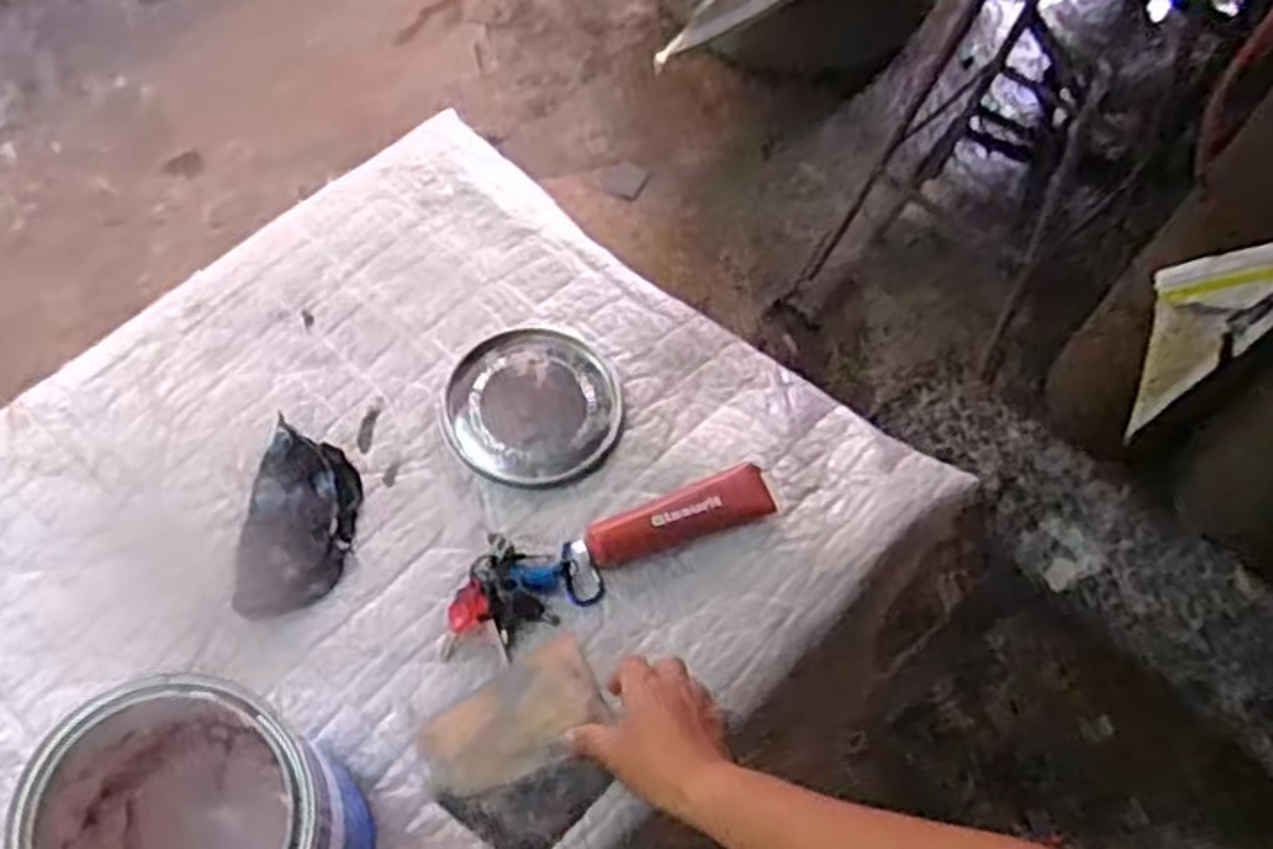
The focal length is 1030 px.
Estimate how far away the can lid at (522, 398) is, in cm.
87.3
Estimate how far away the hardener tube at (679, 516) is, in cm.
82.8
